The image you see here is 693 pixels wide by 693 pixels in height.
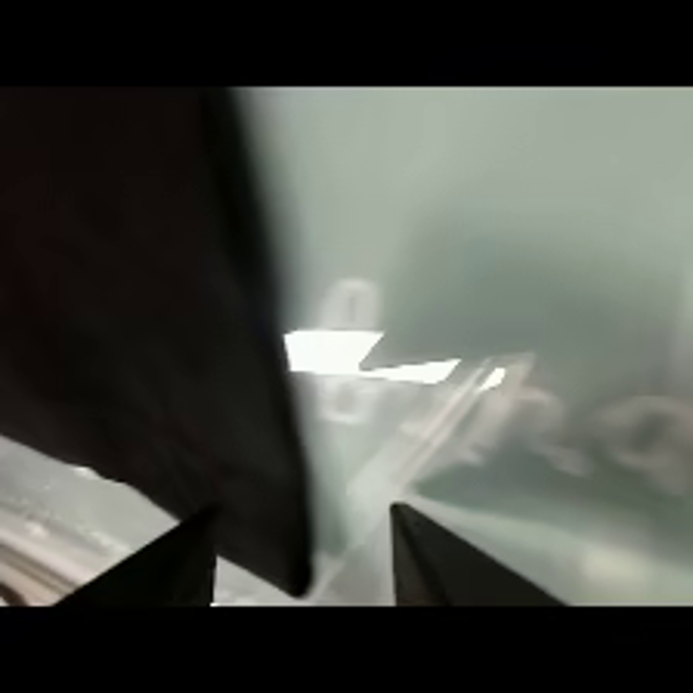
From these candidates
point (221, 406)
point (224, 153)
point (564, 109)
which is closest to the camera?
point (564, 109)

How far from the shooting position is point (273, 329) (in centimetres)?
17.0

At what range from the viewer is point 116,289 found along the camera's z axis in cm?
20.1

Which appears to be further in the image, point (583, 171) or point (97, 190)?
point (97, 190)

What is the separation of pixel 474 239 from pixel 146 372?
0.12 metres

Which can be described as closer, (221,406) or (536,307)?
(536,307)

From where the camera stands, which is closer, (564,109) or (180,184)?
(564,109)

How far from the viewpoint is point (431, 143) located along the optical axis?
4.61 inches

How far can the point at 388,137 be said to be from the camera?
0.397 ft

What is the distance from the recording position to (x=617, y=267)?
0.365ft

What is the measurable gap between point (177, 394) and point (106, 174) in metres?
0.07

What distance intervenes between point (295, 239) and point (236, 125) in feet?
0.08

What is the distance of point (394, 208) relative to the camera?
128 mm

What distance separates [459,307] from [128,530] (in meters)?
0.23

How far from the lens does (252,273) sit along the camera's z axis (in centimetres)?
16.3

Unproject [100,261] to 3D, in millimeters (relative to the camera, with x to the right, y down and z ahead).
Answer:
(-56, -34, 197)

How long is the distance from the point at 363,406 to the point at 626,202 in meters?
0.08

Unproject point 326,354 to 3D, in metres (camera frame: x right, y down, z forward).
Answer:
(0.006, -0.007, 0.165)

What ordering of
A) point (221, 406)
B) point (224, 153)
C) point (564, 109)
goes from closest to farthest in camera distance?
point (564, 109) → point (224, 153) → point (221, 406)

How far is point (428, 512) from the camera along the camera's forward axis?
7.06 inches

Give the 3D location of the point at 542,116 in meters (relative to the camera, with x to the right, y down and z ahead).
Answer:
(0.036, -0.040, 0.105)

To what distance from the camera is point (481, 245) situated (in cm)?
12.3
